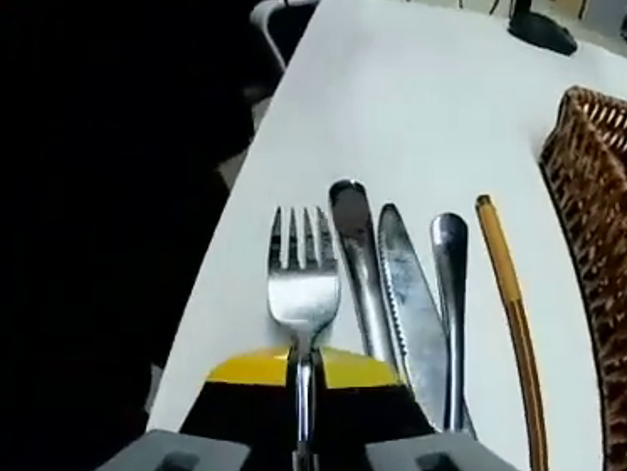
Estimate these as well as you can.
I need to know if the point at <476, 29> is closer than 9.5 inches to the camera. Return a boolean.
False

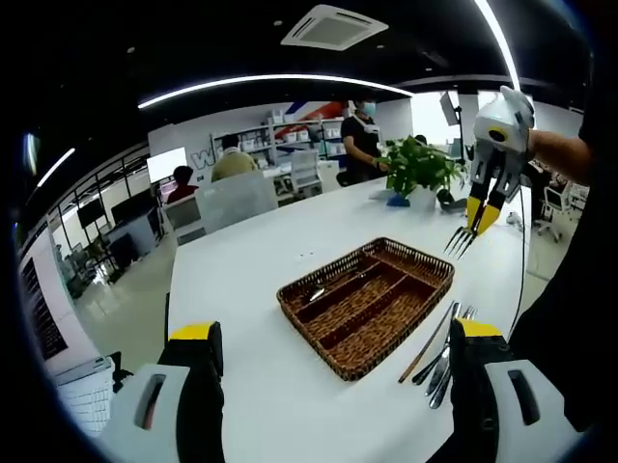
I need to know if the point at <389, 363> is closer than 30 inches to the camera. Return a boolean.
True

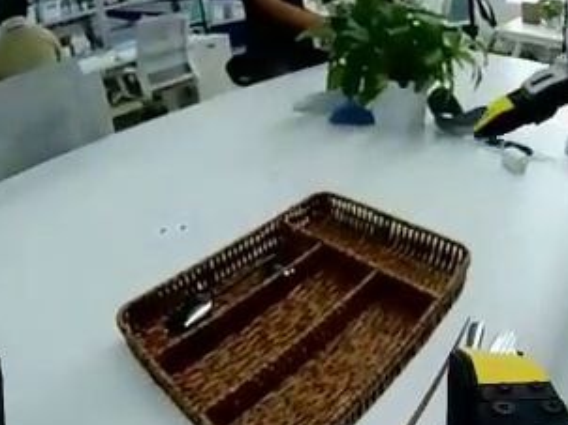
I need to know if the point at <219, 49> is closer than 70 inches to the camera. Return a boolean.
False

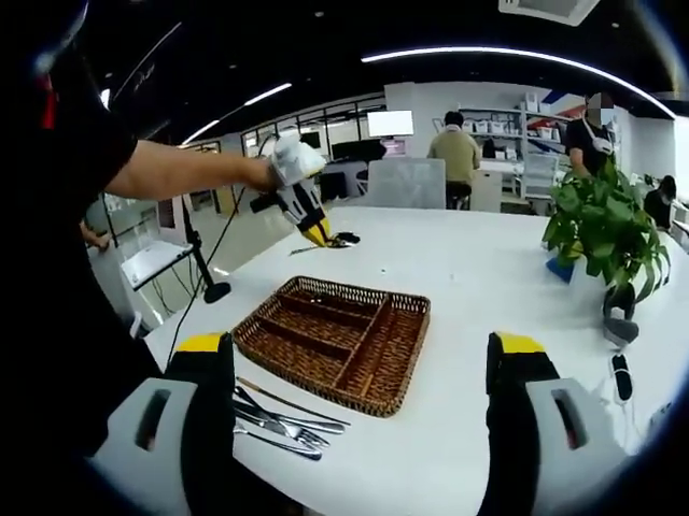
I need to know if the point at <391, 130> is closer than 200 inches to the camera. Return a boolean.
True

